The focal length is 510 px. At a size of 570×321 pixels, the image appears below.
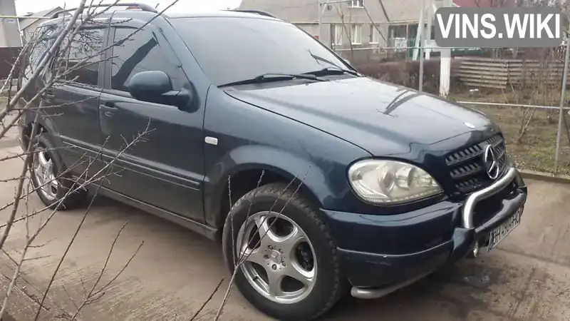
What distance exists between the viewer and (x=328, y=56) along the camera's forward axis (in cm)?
416

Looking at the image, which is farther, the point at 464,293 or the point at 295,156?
the point at 464,293

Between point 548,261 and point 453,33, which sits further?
point 453,33

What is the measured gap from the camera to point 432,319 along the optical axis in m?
2.93

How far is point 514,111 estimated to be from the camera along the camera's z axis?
8430 mm

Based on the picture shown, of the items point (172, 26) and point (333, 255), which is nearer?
point (333, 255)

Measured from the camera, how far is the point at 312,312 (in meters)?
2.78

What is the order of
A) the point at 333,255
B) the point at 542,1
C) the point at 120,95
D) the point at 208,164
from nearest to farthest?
the point at 333,255, the point at 208,164, the point at 120,95, the point at 542,1

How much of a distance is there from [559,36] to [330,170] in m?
4.09

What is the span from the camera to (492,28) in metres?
5.76

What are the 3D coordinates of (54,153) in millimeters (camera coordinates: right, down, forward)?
(-2054, -60, 4551)

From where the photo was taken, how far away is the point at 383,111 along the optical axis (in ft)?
9.77

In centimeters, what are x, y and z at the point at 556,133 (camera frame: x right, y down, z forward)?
(379, -37, 714)

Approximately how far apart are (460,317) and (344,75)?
1.92 metres

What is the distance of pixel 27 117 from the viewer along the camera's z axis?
371 centimetres

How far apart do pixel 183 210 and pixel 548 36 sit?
4.37 meters

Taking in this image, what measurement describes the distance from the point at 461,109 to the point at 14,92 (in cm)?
260

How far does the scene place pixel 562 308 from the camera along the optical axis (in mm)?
2988

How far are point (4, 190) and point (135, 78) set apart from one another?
332cm

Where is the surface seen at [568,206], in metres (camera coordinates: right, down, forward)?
(2.55, 0.41, 4.61)

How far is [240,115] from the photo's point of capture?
2.97 meters

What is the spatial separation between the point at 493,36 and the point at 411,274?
419cm

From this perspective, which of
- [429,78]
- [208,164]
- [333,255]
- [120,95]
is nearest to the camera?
[333,255]
